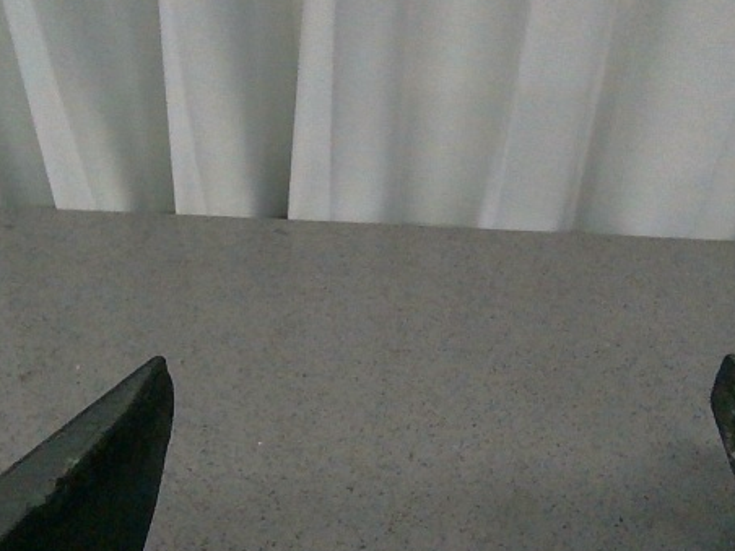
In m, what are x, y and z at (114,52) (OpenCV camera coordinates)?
(-0.251, -0.221, 0.635)

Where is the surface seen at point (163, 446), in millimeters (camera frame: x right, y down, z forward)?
(-30, 25, 98)

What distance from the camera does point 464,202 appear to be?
27.60 inches

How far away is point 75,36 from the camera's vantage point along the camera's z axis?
60.4 centimetres

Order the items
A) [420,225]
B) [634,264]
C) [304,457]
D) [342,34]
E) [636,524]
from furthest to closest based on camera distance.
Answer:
[420,225] → [634,264] → [342,34] → [304,457] → [636,524]

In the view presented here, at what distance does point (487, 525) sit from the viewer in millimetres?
392

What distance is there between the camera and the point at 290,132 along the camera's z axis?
687 millimetres

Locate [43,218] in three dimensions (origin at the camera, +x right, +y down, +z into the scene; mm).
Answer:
(-356, -63, 712)

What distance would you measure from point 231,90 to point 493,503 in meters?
0.444

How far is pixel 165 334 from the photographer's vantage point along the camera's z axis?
0.542 m

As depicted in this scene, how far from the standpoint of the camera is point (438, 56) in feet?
2.001

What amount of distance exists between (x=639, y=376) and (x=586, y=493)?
132 millimetres

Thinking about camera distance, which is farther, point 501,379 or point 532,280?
point 532,280

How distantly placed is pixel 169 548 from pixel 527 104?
48.2 centimetres

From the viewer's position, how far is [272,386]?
1.616ft

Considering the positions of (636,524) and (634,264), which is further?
(634,264)

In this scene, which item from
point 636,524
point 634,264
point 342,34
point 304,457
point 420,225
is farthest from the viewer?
point 420,225

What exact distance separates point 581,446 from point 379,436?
0.137m

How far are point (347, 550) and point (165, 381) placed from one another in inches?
12.33

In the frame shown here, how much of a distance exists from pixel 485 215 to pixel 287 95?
0.247 metres

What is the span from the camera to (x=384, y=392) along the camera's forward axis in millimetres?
487

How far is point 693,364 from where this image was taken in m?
0.517
